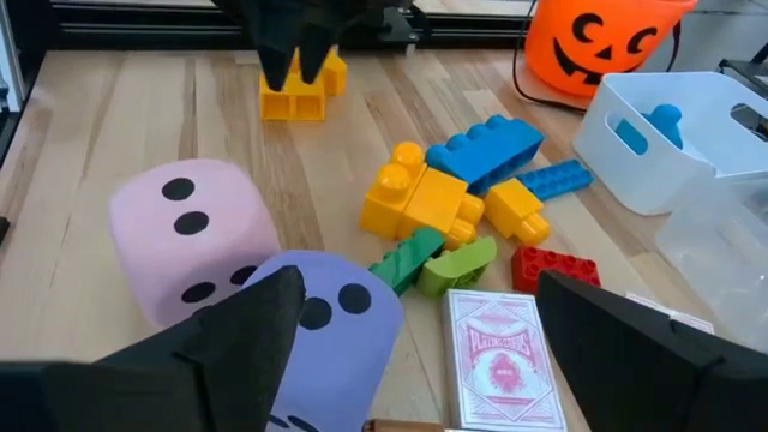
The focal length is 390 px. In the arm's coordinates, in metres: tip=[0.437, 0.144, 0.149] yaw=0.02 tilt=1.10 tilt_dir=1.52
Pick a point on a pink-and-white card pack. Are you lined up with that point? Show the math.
Pink-and-white card pack: pixel (504, 353)
Where the gripper would land if it went straight down: (380, 394)
Gap right in the picture ~ 0.088 m
Gap up in the picture ~ 0.045 m
Picture right, in the arm's axes = (cos(yaw), sin(yaw)) = (cos(0.02), sin(0.02)) = (1.000, 0.020)
Picture up, in the arm's axes = (-sin(yaw), cos(yaw)) = (-0.020, 1.000)
Move = gap right * picture right + gap up * picture up = 0.088 * (1.000, 0.020) + 0.045 * (-0.020, 1.000) = (0.087, 0.047) m
Goal = tip + move = (0.437, 0.144) + (0.087, 0.047) = (0.524, 0.191) m
Length of the move = sqrt(0.087**2 + 0.047**2) = 0.099 m
Lined up (within 0.02 m)? 0.099 >= 0.02, so no
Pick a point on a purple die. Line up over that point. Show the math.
Purple die: pixel (330, 317)
Where the gripper would land if it went straight down: (380, 394)
Gap right in the picture ~ -0.025 m
Gap up in the picture ~ 0.031 m
Picture right, in the arm's axes = (cos(yaw), sin(yaw)) = (cos(0.02), sin(0.02)) = (1.000, 0.020)
Picture up, in the arm's axes = (-sin(yaw), cos(yaw)) = (-0.020, 1.000)
Move = gap right * picture right + gap up * picture up = -0.025 * (1.000, 0.020) + 0.031 * (-0.020, 1.000) = (-0.026, 0.030) m
Goal = tip + move = (0.437, 0.144) + (-0.026, 0.030) = (0.411, 0.174) m
Length of the move = sqrt((-0.026)**2 + 0.030**2) = 0.040 m
Already lined up (within 0.02 m)? 0.040 >= 0.02, so no
